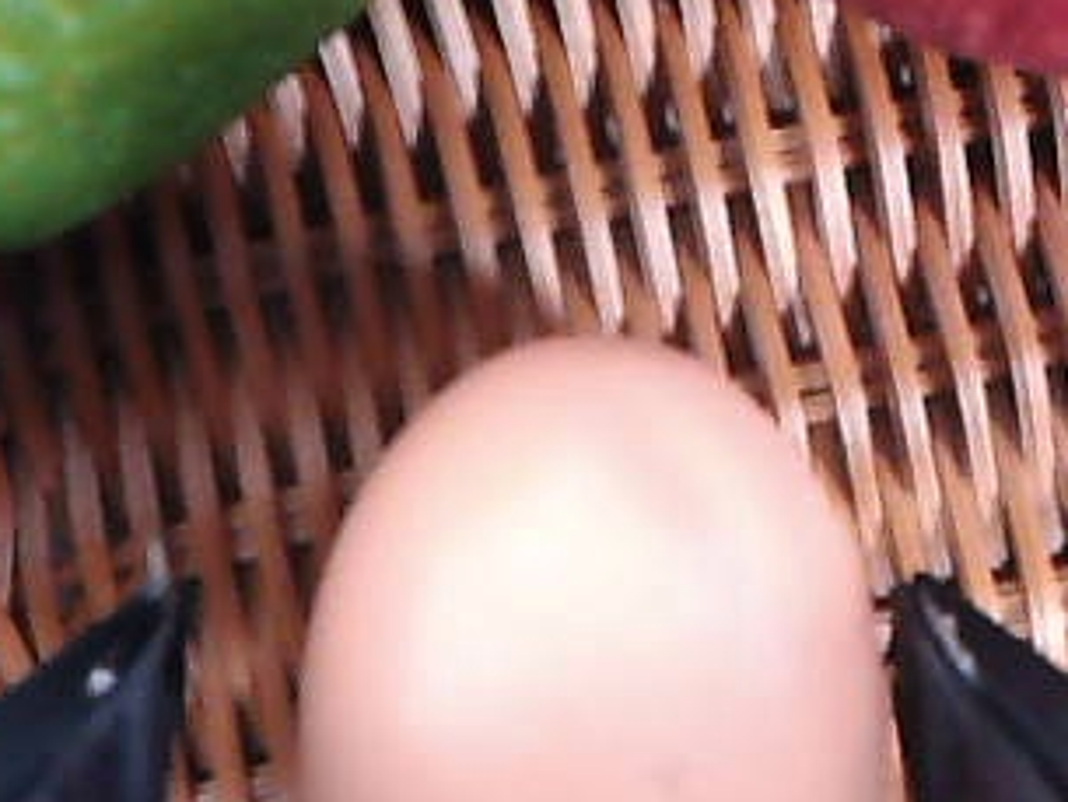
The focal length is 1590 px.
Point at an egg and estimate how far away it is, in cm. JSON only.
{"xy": [593, 765], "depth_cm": 10.6}
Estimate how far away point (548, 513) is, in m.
0.109
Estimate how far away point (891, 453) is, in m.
0.144
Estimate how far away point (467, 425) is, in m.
0.115
